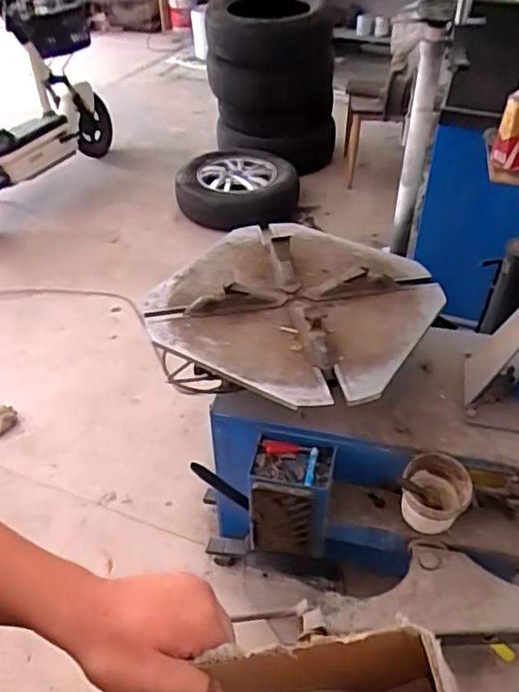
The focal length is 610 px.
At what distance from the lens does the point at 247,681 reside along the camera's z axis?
0.422m

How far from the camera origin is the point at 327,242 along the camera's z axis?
1.327m

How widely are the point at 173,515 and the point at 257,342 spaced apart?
0.672 meters

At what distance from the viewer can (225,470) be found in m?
1.213

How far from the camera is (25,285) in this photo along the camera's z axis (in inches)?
85.56

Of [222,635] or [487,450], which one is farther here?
[487,450]

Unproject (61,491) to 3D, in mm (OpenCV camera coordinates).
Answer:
(-528, 391, 1614)

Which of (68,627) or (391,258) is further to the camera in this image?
(391,258)

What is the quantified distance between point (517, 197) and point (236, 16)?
1233 mm

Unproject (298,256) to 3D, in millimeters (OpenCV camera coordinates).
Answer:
(81, -188, 1276)

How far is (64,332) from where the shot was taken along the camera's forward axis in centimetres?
200.7

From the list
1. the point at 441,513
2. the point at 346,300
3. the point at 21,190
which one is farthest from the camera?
the point at 21,190

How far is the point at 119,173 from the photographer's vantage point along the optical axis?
2606mm

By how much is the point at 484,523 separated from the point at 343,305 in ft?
1.630

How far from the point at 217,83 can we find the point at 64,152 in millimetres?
690

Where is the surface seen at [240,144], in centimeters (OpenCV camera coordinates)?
(-7.9, -86.4, 262.1)

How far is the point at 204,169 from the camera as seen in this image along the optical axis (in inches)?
96.61

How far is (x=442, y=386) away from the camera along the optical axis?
1.231m

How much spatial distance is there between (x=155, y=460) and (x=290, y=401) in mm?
766

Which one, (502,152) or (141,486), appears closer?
(502,152)

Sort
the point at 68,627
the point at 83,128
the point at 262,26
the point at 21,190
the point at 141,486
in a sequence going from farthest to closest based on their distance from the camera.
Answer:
the point at 83,128 > the point at 21,190 > the point at 262,26 > the point at 141,486 > the point at 68,627

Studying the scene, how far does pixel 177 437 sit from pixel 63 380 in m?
0.426

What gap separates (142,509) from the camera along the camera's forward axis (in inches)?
61.45
